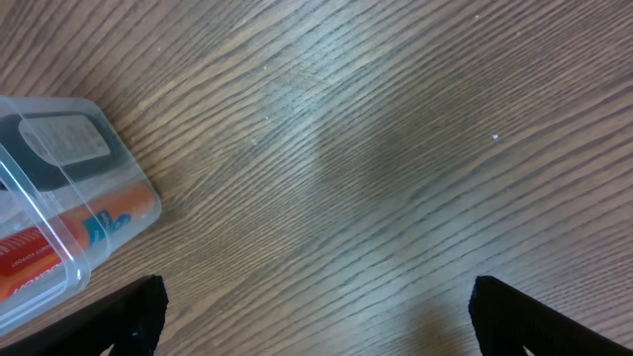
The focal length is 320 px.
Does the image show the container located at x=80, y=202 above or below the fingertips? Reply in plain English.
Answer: The container located at x=80, y=202 appears above the fingertips in the image.
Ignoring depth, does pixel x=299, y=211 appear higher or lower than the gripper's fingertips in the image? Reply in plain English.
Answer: In the image, pixel x=299, y=211 appears higher than the gripper's fingertips.
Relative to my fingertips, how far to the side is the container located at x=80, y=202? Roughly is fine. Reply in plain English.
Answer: To line the gripper up with the container, it needs to move 0.15 meters to the left.
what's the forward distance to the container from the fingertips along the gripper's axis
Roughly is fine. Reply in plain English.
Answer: Only counting the approach direction, the container is forward of the fingertip plane by 0.10 meters.
